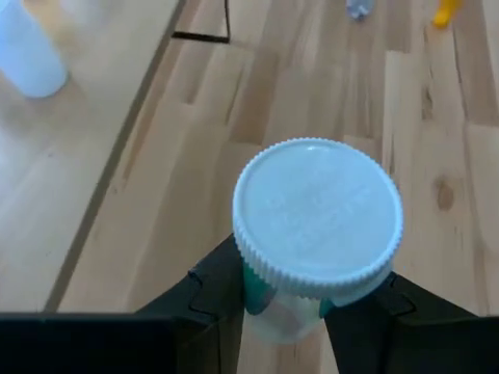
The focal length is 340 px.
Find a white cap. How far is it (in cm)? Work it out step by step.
Location: (319, 217)
Endpoints: (234, 198), (399, 239)
Span in the image = √((399 − 234)² + (239 − 198)²) = 170 px
Actual span ≈ 3.1 cm
Distance from the camera = focal length × actual span / span in the image = 340 × 3.1 / 170 = 6.2 cm
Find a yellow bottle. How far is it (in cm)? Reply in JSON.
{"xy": [444, 21], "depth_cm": 44.9}
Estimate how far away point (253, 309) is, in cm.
9.0
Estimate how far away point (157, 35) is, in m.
0.250
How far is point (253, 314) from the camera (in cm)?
9.3
